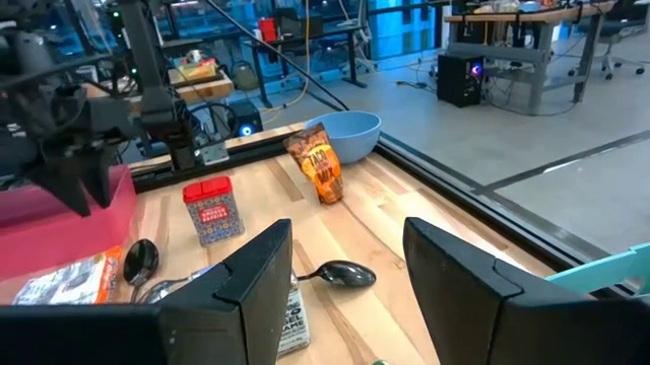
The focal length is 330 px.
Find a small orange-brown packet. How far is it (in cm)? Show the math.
Position in the image: (308, 145)
Edge pixels: (301, 131), (336, 200)
Apparent size = sqrt((336 - 301)^2 + (200 - 131)^2) = 77 px
Real size ≈ 12.2 cm
Depth = focal length * real size / apparent size = 330 * 12.2 / 77 = 52.3 cm
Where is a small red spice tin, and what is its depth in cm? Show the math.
Position in the image: (208, 198)
Edge pixels: (204, 182), (223, 238)
Apparent size = sqrt((223 - 204)^2 + (238 - 182)^2) = 59 px
Real size ≈ 8.6 cm
Depth = focal length * real size / apparent size = 330 * 8.6 / 59 = 48.1 cm
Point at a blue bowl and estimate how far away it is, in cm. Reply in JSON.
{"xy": [350, 126], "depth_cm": 70.3}
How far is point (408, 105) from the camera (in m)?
3.723
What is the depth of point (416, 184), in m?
0.552
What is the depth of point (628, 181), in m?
1.943
